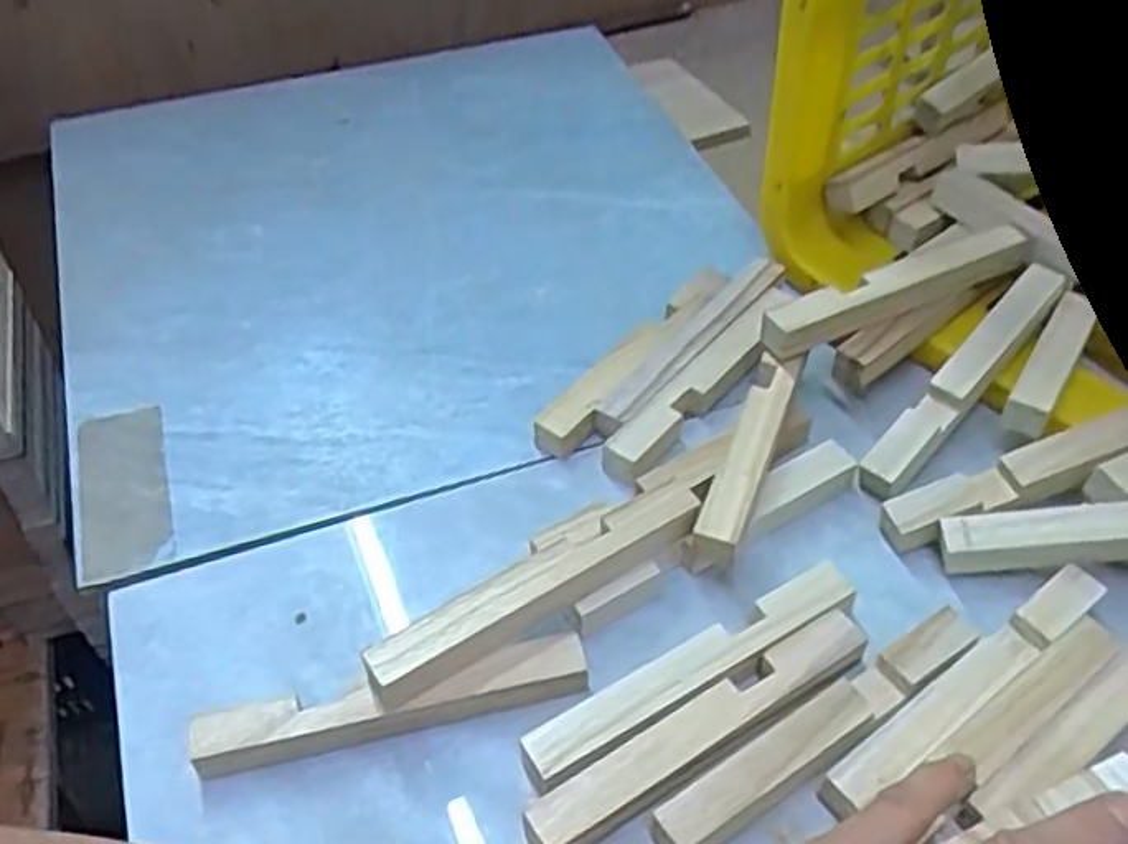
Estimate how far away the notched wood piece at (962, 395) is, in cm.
48.2
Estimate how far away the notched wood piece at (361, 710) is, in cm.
39.0
